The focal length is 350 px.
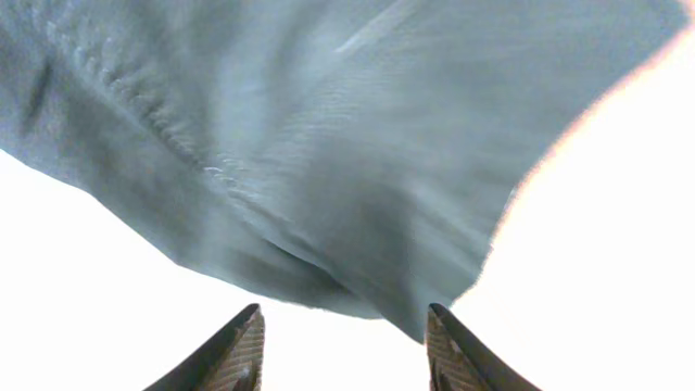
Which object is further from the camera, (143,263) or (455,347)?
(143,263)

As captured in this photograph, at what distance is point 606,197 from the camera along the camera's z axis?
0.33 meters

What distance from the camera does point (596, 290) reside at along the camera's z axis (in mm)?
342

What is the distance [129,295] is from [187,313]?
3.4 centimetres

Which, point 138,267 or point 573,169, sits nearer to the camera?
point 138,267

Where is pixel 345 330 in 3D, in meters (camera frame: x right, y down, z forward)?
(-0.002, 0.098, 0.259)

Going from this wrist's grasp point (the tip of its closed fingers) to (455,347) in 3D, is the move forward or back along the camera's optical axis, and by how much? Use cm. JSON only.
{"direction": "back", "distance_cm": 2.5}

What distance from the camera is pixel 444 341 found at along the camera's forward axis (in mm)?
78

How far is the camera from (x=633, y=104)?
319 millimetres

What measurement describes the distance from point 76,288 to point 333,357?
169 millimetres

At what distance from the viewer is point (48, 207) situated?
189 mm

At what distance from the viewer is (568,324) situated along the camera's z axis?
0.34 m

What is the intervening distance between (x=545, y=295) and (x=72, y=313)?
0.36m

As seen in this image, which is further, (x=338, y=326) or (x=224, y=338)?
(x=338, y=326)

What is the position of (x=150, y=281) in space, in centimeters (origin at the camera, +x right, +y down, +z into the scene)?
(-11.9, 5.1, 21.0)

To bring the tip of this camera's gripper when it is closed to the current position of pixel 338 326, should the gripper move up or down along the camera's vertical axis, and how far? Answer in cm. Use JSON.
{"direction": "down", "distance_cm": 6.1}

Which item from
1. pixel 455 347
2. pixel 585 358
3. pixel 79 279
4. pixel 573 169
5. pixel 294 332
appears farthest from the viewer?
pixel 585 358

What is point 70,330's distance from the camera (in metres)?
0.20

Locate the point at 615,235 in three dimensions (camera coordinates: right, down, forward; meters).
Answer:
(0.258, 0.037, 0.336)

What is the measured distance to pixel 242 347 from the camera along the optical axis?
0.245 feet

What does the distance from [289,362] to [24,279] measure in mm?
163

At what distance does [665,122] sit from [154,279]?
441 mm

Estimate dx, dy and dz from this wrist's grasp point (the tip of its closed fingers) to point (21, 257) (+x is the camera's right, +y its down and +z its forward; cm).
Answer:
(-17.5, -0.1, 9.2)

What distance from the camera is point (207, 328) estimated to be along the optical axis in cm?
22.5

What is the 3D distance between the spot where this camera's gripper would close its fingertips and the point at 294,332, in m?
0.17

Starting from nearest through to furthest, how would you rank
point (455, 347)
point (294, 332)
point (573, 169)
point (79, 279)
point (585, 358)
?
point (455, 347), point (79, 279), point (294, 332), point (573, 169), point (585, 358)
